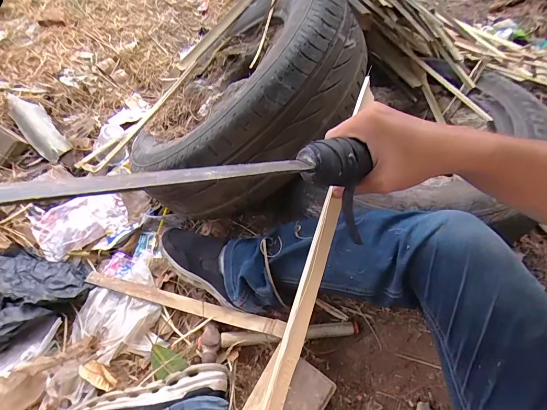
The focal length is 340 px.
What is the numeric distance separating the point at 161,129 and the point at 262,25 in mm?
355

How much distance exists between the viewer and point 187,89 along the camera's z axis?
849mm

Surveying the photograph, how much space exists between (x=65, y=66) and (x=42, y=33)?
0.248 metres

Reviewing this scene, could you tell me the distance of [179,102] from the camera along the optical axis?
0.842 meters

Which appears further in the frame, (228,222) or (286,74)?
(228,222)

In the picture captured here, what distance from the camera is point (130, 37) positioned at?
4.339ft

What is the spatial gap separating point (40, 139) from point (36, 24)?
2.163ft

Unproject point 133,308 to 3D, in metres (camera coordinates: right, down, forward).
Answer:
(-0.290, 0.215, 0.693)

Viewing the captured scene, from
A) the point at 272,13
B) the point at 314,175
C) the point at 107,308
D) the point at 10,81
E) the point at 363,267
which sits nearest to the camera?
the point at 314,175

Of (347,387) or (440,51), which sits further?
(440,51)

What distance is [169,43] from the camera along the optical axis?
1.369 m

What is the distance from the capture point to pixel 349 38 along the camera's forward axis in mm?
624

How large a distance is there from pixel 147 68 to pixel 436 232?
117.8 cm

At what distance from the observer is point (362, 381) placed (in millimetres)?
593

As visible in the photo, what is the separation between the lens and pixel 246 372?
60.7cm

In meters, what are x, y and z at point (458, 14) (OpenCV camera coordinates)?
(0.911, -0.939, 1.677)

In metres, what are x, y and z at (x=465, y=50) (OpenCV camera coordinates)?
(0.524, -0.422, 0.929)

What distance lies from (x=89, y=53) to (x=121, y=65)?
150 mm

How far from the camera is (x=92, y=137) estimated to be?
3.400ft

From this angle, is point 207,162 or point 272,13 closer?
point 207,162

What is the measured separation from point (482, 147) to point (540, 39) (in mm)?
1673

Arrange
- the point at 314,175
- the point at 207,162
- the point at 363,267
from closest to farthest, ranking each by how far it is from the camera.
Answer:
the point at 314,175 → the point at 363,267 → the point at 207,162

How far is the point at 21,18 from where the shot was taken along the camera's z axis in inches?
53.99
